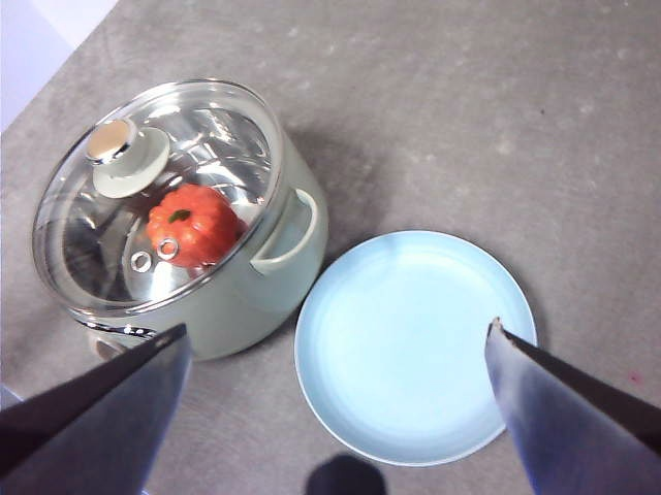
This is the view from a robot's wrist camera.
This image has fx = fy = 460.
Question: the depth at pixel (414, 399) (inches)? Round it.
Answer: 15

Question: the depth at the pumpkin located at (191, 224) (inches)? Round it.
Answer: 16

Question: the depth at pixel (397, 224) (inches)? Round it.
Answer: 19

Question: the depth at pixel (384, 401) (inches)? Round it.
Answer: 15

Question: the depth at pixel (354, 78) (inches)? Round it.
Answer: 23

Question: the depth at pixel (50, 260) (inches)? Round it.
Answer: 16

